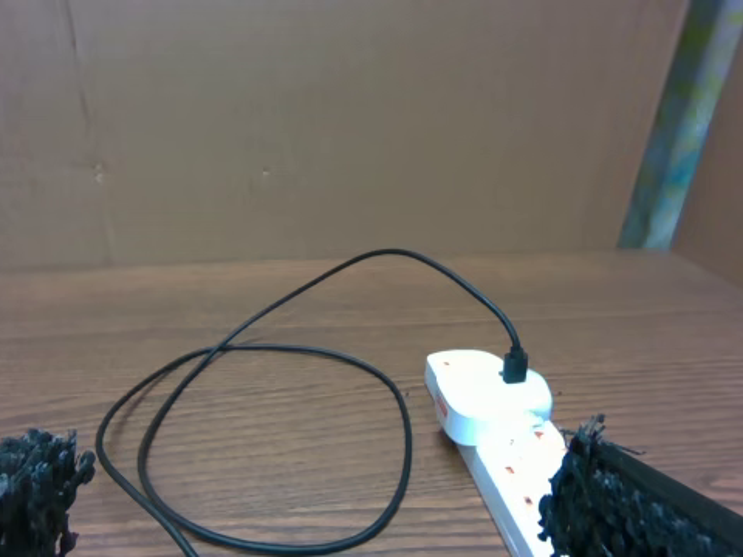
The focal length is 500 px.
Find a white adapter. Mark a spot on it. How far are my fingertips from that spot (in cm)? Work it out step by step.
Where the fingertips would meet: at (319, 460), depth ≈ 9.5 cm
White adapter: at (496, 412), depth ≈ 30.6 cm
Forward = object depth - fingertip depth = 30.6 - 9.5 = 21.1 cm
Right of the fingertips ≈ 10.7 cm
Down from the fingertips ≈ 4.8 cm
Distance = sqrt(forward^2 + right^2 + down^2) = sqrt(21.1^2 + 10.7^2 + 4.8^2) = 24.1 cm
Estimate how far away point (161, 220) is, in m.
0.606
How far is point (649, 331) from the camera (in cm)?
48.6
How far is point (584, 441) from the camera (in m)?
0.089
